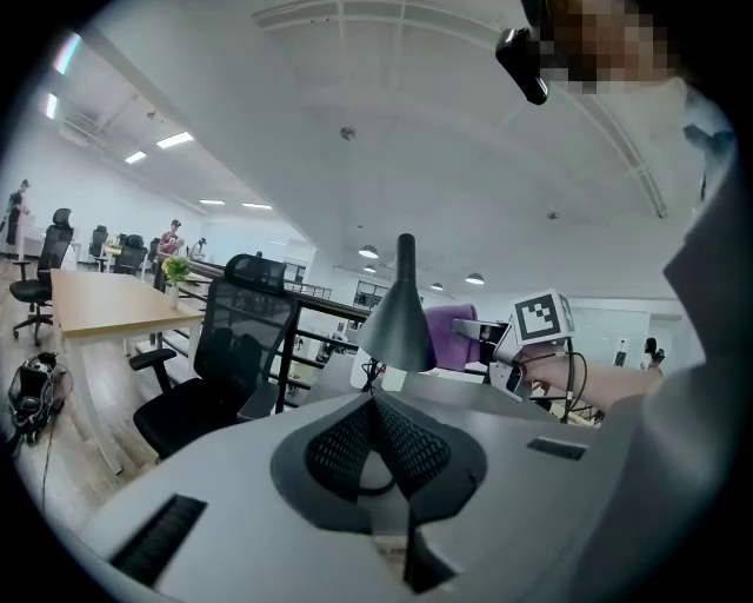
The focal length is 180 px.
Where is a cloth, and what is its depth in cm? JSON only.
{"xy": [447, 338], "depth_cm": 32.1}
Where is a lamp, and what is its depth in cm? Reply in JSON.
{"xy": [400, 324], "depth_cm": 27.0}
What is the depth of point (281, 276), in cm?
80.9
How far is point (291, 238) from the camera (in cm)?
556.8
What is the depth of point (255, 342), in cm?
75.1
